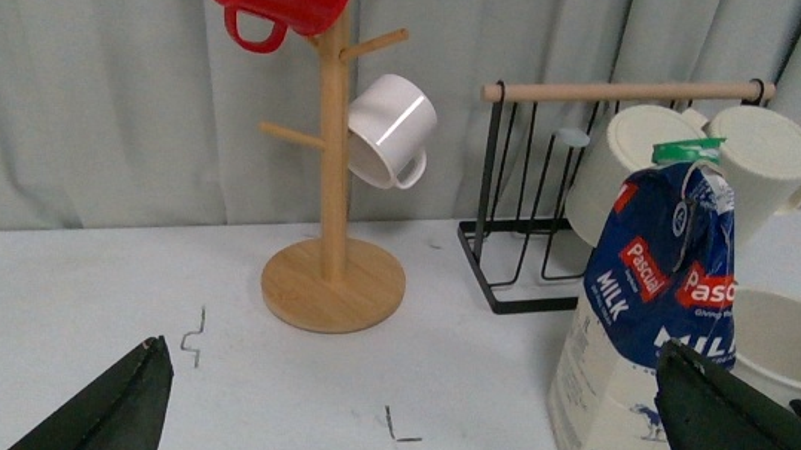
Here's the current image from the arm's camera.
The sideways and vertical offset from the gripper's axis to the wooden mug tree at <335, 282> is 0.021 meters to the left and 0.234 meters down.
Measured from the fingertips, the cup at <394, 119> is 0.372 meters away.
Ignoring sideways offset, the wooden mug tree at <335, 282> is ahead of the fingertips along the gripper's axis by 0.338 meters.
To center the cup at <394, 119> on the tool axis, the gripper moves 0.026 meters to the right and 0.094 meters down.
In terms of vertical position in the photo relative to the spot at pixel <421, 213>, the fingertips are further down.
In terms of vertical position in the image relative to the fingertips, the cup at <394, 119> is further up.
